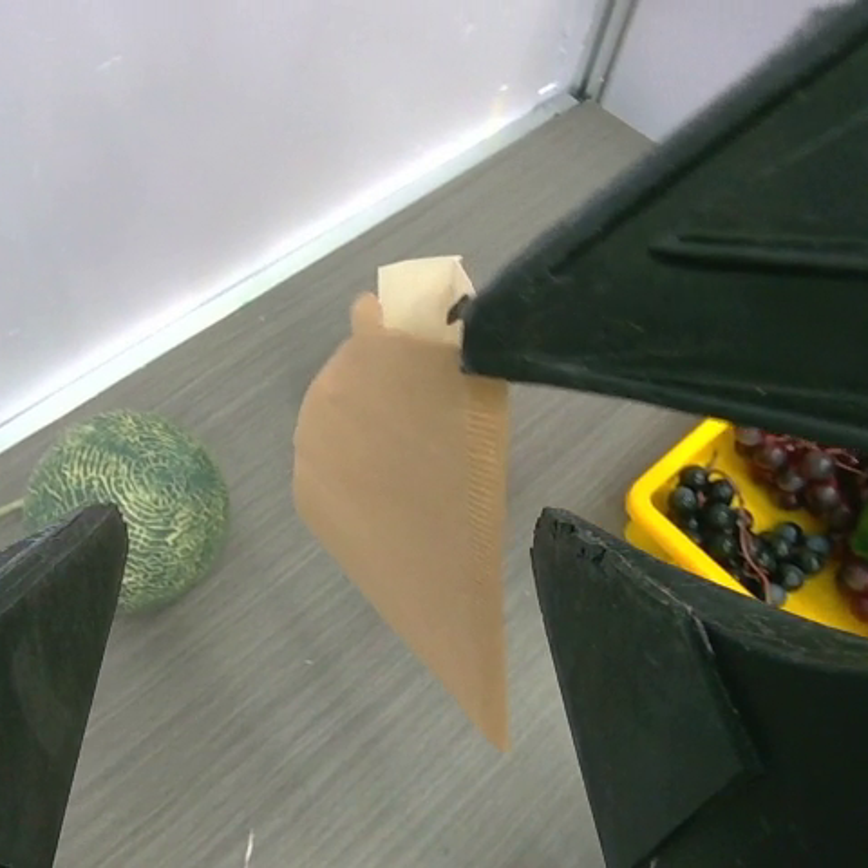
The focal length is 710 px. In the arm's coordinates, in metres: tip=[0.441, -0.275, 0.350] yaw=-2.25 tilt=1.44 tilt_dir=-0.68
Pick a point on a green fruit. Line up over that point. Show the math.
Green fruit: pixel (127, 460)
Going straight down, the gripper lands at: (340, 760)
Error right in the picture ≈ -0.116 m
Error up in the picture ≈ 0.137 m
Picture right, in the arm's axes = (cos(yaw), sin(yaw)) = (cos(-2.25), sin(-2.25)) = (-0.628, -0.778)
Picture up, in the arm's axes = (-sin(yaw), cos(yaw)) = (0.778, -0.628)
Move = error right × picture right + error up × picture up = -0.116 × (-0.628, -0.778) + 0.137 × (0.778, -0.628) = (0.179, 0.004) m
Target = tip + move = (0.441, -0.275) + (0.179, 0.004) = (0.620, -0.271) m
Length of the move = √(0.179² + 0.004²) = 0.179 m
Lined up before moving (within 0.02 m)? 0.179 ≥ 0.02, so no
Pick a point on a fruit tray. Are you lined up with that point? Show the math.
Fruit tray: pixel (709, 447)
Going straight down, the gripper lands at: (340, 760)
Error right in the picture ≈ 0.250 m
Error up in the picture ≈ 0.182 m
Picture right, in the arm's axes = (cos(yaw), sin(yaw)) = (cos(-2.25), sin(-2.25)) = (-0.628, -0.778)
Picture up, in the arm's axes = (-sin(yaw), cos(yaw)) = (0.778, -0.628)
Move = error right × picture right + error up × picture up = 0.250 × (-0.628, -0.778) + 0.182 × (0.778, -0.628) = (-0.015, -0.309) m
Target = tip + move = (0.441, -0.275) + (-0.015, -0.309) = (0.426, -0.584) m
Length of the move = √((-0.015)² + (-0.309)²) = 0.309 m
Lined up (within 0.02 m)? 0.309 ≥ 0.02, so no
